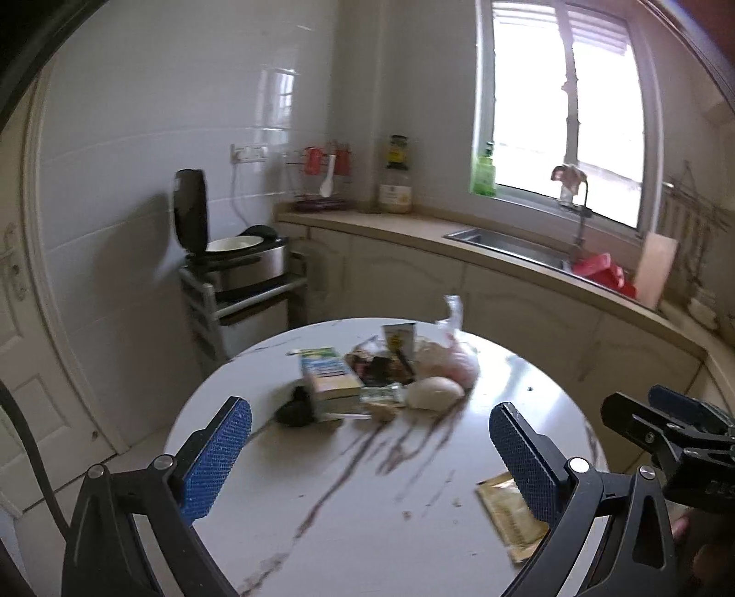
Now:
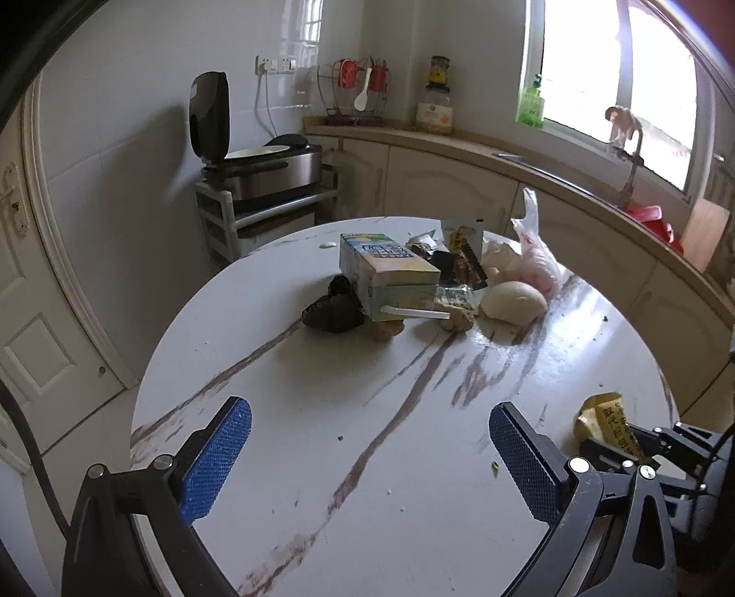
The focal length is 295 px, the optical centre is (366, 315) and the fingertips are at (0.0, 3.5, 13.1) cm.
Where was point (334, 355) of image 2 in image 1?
[297, 442]
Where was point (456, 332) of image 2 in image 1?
[385, 422]
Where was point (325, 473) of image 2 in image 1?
[290, 517]
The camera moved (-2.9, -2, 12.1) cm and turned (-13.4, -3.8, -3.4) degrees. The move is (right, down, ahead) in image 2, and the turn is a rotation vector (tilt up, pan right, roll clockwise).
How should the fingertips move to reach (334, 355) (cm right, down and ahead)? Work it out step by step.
In image 1: (297, 442)
Lens distortion: too large to triangulate
Estimated depth: about 29.1 cm
Right of the camera = (x - centre x) * depth / focal length = (334 - 366) * 29.1 / 295 = -3.2 cm
Down from the camera = (y - centre y) * depth / focal length = (355 - 315) * 29.1 / 295 = 3.9 cm
Offset = (right, down, depth) - fingertips = (-3.2, 3.9, 29.1) - (0.0, 3.5, 13.1) = (-3.2, 0.4, 16.0) cm
Is that point where the fingertips would close? no
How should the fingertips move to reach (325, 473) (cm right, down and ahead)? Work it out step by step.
In image 1: (290, 517)
Lens distortion: too large to triangulate
Estimated depth: about 20.5 cm
Right of the camera: about -3.2 cm
Down from the camera: about 12.3 cm
Offset = (right, down, depth) - fingertips = (-3.2, 12.3, 20.5) - (0.0, 3.5, 13.1) = (-3.2, 8.8, 7.4) cm
Is that point where the fingertips would close? no
